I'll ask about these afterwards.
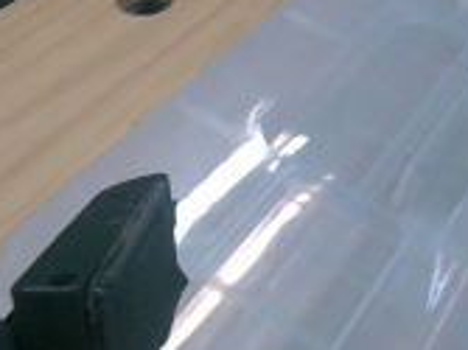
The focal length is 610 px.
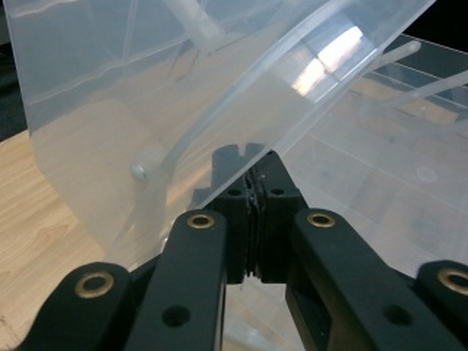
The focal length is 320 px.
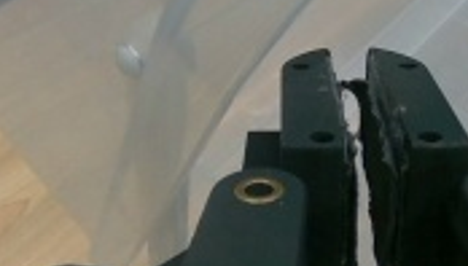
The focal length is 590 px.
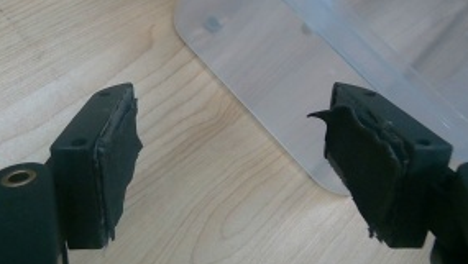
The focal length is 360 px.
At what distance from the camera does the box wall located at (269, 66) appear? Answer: 19.0 centimetres
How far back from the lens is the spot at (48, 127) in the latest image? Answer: 18.9 centimetres
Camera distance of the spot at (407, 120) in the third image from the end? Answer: 47.3 centimetres
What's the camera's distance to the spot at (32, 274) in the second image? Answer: 29.3 centimetres
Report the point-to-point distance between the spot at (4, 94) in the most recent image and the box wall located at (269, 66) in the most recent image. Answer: 14.7 centimetres
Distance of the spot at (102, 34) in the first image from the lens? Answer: 52.8 centimetres
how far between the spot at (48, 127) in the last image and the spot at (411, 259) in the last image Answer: 22.6 centimetres
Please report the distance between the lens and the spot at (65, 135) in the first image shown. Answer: 45.1 centimetres
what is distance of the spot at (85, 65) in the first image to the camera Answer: 50.2 centimetres
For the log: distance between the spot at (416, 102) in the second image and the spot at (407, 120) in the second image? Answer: 4.9 centimetres
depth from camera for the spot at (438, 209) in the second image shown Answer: 37.9 centimetres
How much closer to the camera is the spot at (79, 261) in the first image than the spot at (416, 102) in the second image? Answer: 42.0 centimetres
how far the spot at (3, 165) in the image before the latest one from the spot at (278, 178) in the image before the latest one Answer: 33.9 centimetres
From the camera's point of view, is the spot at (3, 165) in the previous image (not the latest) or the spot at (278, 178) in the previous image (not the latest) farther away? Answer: the spot at (3, 165) in the previous image (not the latest)
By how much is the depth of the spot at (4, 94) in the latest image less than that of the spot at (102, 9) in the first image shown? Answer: 36.5 centimetres
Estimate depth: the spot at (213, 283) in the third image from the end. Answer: 5.8 centimetres
